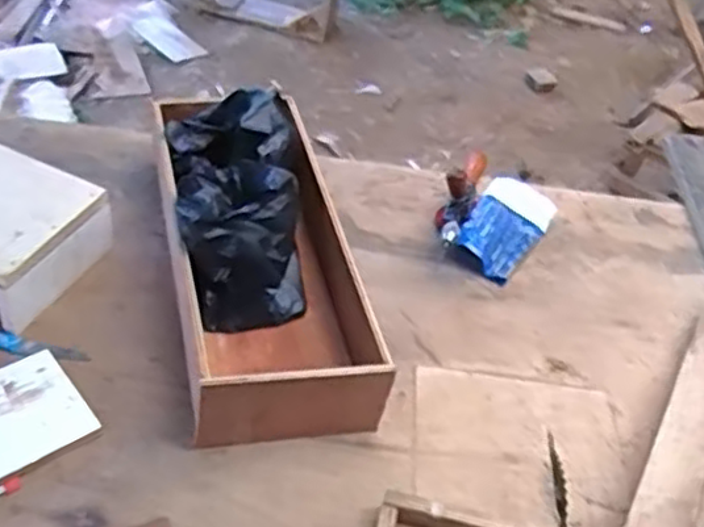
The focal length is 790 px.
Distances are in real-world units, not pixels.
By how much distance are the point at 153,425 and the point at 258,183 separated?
32.4cm

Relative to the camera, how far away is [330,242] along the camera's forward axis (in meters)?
1.04

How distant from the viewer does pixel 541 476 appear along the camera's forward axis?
0.93m

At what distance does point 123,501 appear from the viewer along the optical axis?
812mm

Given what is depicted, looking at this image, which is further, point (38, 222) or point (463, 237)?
point (463, 237)

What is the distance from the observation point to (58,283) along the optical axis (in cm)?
99.2

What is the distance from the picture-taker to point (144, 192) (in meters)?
1.18

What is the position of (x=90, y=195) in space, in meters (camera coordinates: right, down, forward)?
(-0.346, -0.089, 1.007)

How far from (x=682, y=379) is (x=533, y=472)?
0.23m

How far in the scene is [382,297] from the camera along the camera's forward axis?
43.46 inches

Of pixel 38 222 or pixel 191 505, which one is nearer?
pixel 191 505

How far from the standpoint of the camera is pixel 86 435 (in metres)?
0.86

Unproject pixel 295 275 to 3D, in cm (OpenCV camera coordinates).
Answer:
(-7.9, 1.7, 104.2)

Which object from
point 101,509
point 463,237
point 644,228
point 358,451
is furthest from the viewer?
point 644,228

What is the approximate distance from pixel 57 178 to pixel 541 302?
69.2cm

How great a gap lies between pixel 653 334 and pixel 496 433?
30.2 cm

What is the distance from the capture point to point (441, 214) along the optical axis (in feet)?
4.02

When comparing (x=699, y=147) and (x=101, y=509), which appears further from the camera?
(x=699, y=147)

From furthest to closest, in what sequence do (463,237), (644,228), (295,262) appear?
(644,228)
(463,237)
(295,262)

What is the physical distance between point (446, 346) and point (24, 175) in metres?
0.60

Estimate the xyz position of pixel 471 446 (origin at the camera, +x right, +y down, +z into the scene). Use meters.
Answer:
(0.138, 0.219, 0.944)

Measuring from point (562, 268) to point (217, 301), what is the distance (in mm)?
526

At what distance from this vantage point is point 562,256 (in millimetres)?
1207
